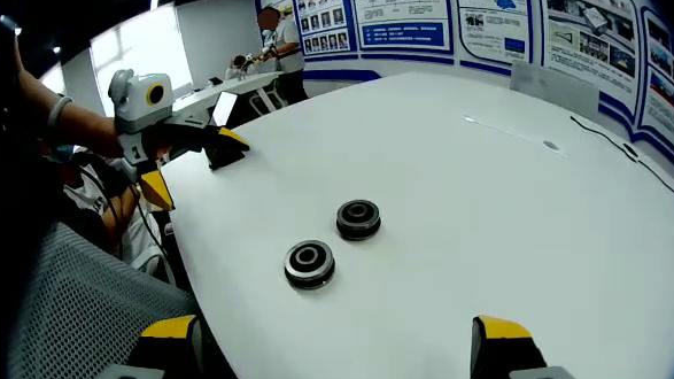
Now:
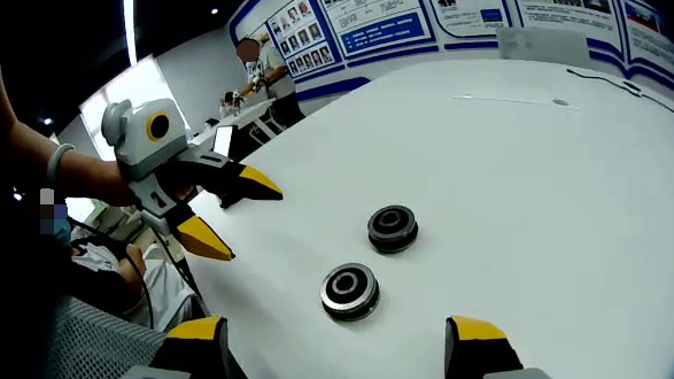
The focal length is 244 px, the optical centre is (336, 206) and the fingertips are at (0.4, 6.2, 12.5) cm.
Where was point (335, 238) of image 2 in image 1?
[305, 217]
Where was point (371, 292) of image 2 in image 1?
[327, 268]
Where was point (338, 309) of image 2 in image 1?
[296, 276]
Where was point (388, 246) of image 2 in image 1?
[350, 233]
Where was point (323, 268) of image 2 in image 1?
[290, 239]
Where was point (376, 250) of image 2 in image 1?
[339, 235]
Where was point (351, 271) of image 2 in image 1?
[314, 247]
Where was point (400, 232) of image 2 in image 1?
[363, 223]
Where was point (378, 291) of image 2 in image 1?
[333, 268]
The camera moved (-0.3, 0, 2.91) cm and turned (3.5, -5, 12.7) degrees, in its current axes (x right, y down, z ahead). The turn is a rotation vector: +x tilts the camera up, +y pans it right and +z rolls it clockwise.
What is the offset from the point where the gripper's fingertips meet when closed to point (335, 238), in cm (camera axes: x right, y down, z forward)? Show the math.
Match in image 1: (305, 217)
Lens distortion: small
Corrected for the turn = (305, 217) rotated by (-3.5, 5, -12.7) degrees = (331, 236)
Disparity in x = 331 - 335 = -4 px, too small to triangulate
Depth by eye ≈ 24.3 cm
Right of the camera = (x - centre x) × depth / focal length = (335 - 336) × 24.3 / 244 = -0.1 cm
Down from the camera = (y - centre y) × depth / focal length = (238 - 206) × 24.3 / 244 = 3.2 cm
From the fingertips = (right, down, depth) - fingertips = (-0.1, 3.2, 24.3) - (0.4, 6.2, 12.5) = (-0.5, -3.0, 11.8) cm
If I closed now, would that point be between the fingertips? no
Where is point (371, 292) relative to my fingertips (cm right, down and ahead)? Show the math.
Match in image 1: (327, 268)
Lens distortion: too large to triangulate
Depth by eye ≈ 15.8 cm
Right of the camera ≈ 2.4 cm
Down from the camera ≈ 5.9 cm
From the fingertips = (right, down, depth) - fingertips = (2.4, 5.9, 15.8) - (0.4, 6.2, 12.5) = (2.0, -0.3, 3.3) cm
If I closed now, would that point be between the fingertips? no
